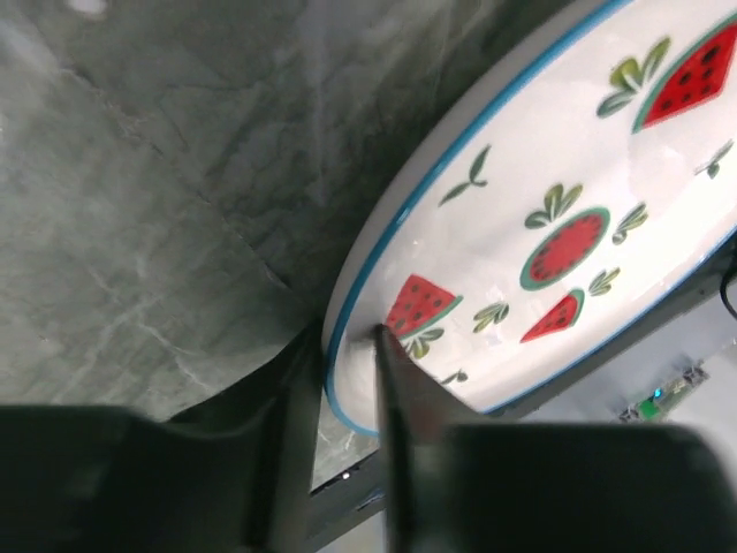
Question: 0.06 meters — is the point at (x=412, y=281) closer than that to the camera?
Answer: No.

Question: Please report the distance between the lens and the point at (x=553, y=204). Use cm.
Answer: 14.5 centimeters.

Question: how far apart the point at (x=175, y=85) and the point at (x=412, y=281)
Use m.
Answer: 0.084 meters.

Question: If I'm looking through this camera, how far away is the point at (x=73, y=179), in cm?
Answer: 8.1 centimeters.

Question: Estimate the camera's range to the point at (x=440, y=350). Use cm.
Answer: 18.6 centimeters.

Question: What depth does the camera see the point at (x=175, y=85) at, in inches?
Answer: 3.0 inches.

